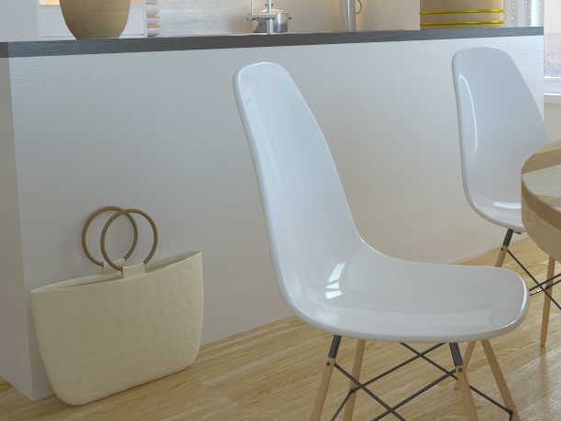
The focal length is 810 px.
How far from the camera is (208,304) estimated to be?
2.59m

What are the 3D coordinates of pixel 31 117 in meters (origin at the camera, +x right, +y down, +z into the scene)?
(-0.64, -0.24, 2.14)

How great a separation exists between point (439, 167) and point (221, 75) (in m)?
1.11

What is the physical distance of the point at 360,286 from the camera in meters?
1.60

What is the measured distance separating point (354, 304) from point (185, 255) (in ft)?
3.33

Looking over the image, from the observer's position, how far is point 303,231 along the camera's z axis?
156 centimetres

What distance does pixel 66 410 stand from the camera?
87.1 inches

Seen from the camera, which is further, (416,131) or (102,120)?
(416,131)

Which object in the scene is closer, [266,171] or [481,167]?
[266,171]

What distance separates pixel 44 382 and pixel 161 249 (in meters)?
0.47

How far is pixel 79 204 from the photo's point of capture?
2267mm

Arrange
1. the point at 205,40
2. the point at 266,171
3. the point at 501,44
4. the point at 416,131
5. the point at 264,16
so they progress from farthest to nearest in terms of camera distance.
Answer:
the point at 501,44 → the point at 416,131 → the point at 264,16 → the point at 205,40 → the point at 266,171

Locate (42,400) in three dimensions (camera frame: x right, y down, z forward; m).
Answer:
(-0.63, 0.50, 2.28)

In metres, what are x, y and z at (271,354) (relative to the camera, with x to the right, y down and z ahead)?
(-0.02, 0.43, 2.50)

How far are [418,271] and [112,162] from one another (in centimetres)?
102

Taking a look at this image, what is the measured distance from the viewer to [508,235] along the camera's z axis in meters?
2.08

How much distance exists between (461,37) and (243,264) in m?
1.32

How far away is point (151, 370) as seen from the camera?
233cm

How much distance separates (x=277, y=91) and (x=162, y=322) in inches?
38.5

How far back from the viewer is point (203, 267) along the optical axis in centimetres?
256

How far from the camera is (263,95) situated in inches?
59.3

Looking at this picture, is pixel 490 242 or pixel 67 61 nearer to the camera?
pixel 67 61

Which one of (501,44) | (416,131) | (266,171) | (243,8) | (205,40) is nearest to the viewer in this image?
(266,171)
